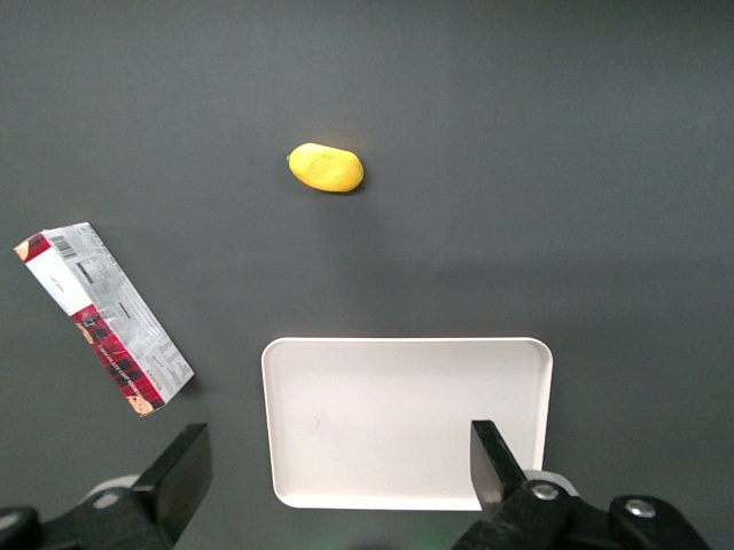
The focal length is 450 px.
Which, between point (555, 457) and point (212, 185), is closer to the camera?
point (212, 185)

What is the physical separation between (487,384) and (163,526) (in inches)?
20.45

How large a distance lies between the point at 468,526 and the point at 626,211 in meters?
0.49

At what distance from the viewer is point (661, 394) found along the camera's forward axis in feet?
1.90

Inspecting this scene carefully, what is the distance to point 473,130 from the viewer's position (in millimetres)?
505

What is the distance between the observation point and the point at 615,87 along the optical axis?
0.49 meters

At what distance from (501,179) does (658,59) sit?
0.668ft

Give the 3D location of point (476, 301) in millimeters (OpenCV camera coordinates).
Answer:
(133, 26, 557)

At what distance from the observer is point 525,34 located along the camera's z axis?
478 millimetres

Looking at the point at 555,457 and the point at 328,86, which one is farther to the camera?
the point at 555,457

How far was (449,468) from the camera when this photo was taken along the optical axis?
0.62 metres

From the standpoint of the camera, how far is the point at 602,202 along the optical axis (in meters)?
0.52

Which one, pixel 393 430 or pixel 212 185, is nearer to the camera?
pixel 212 185

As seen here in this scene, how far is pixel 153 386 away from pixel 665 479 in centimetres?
68.7

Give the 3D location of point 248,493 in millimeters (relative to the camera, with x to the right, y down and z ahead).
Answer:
(-179, 311, 649)

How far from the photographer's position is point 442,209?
52.9 centimetres

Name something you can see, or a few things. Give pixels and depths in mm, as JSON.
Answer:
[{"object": "red cookie box", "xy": [106, 319], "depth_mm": 504}, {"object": "pale pinkish-white tray", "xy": [401, 411], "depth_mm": 601}]

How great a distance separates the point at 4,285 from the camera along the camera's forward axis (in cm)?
58.2
